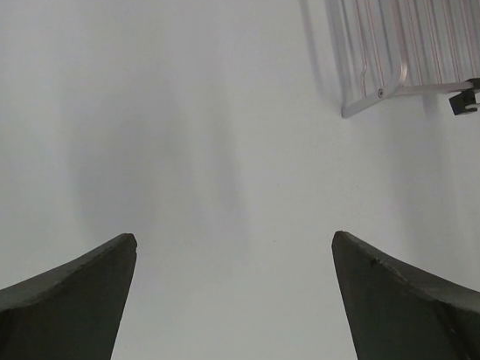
In standard image coordinates, is the x value of the black clip less than half the image width?

no

If the image is split into two equal columns numbered 0 and 1 from the right, which holds the black clip, column 1 or column 0?

column 0

